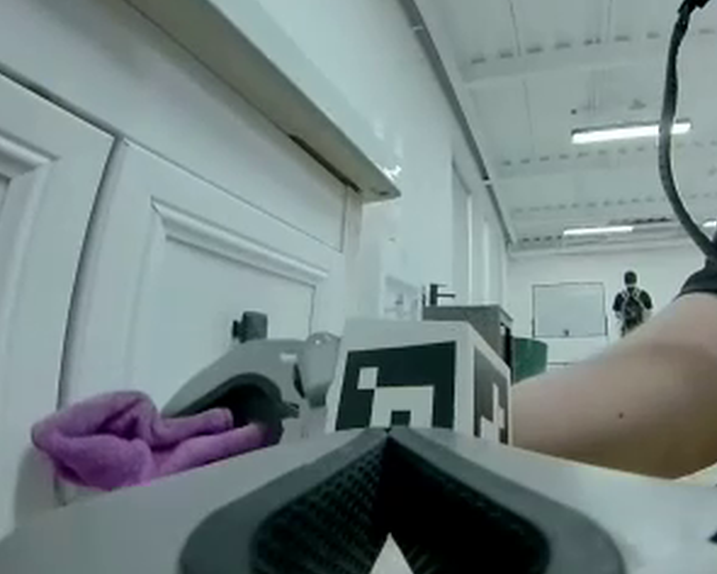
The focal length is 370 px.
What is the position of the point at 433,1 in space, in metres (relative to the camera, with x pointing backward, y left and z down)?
(-2.148, -0.517, -2.054)

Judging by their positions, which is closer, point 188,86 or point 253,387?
point 253,387

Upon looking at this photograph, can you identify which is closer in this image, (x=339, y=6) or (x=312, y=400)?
(x=312, y=400)

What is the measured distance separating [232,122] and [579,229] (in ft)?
18.019

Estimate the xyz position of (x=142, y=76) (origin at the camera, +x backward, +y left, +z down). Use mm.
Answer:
(-208, 150, -139)

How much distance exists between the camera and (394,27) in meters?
1.967

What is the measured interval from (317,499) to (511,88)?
3.666 metres

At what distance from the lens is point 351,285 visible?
47.2 cm

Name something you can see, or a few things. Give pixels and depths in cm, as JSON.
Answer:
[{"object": "cloth", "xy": [105, 436], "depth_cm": 16.8}]

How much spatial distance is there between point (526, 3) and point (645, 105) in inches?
69.81

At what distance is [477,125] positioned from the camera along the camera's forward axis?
3.290m

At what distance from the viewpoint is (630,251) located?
187.14 inches

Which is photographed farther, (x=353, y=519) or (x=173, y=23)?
(x=173, y=23)

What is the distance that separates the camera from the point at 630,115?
2.911m

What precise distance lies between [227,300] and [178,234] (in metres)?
0.068

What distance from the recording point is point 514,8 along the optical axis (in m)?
2.102

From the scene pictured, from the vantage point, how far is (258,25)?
0.241 meters

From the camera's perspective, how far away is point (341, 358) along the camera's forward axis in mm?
168
